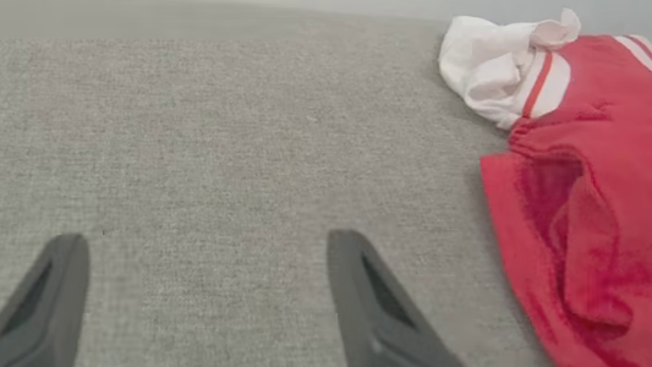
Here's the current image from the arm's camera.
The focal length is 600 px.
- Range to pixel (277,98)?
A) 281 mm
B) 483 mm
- A) 281 mm
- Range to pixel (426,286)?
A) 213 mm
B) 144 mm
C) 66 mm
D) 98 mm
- A) 213 mm
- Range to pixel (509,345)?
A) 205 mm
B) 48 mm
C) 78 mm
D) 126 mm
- A) 205 mm
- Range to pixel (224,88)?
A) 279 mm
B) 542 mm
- A) 279 mm
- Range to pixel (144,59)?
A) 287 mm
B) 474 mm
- A) 287 mm
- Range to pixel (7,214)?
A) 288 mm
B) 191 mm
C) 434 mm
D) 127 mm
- B) 191 mm
